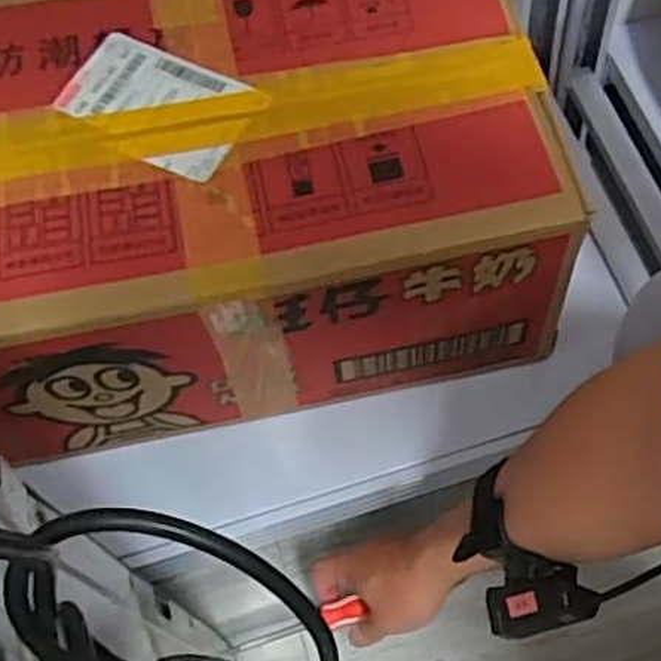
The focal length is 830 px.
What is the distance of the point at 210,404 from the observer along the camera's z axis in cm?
65.7

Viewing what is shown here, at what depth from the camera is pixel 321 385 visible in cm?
65.6

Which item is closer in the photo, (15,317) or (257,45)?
(15,317)

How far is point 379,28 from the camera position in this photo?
62.7cm

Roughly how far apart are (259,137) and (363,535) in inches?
15.39

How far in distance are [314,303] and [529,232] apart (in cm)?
14.5

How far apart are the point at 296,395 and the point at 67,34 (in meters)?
0.303

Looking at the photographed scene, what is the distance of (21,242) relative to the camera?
1.831 ft

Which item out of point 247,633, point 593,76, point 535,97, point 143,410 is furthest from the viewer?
point 593,76

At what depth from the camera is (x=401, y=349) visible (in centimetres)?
63.1

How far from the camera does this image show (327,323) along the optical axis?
1.877 feet

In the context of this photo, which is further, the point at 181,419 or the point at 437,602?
the point at 181,419

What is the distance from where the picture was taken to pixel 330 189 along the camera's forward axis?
1.832ft

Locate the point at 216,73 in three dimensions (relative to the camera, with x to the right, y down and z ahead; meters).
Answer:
(-0.076, -0.177, 0.624)

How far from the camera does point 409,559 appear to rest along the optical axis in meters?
0.596

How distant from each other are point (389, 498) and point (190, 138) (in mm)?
310

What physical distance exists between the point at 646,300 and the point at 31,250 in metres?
0.380

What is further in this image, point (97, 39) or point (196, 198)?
point (97, 39)

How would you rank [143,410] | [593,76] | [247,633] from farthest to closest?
[593,76] > [247,633] > [143,410]

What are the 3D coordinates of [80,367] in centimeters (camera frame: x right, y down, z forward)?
(-16.0, 2.7, 57.4)

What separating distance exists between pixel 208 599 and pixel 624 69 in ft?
2.250

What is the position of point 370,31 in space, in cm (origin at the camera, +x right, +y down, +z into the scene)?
(3.2, -21.1, 62.6)

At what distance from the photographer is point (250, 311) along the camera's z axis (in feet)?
1.778
